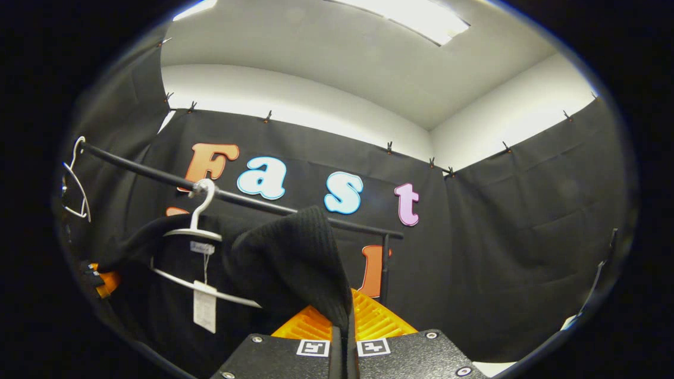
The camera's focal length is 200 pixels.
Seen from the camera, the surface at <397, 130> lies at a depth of 209.1 cm.
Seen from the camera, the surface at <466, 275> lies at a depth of 96.0 cm.
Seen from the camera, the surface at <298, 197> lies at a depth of 93.4 cm.
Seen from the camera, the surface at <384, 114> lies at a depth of 211.9 cm.
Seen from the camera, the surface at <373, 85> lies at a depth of 188.6 cm.
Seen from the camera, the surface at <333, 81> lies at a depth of 189.7 cm.
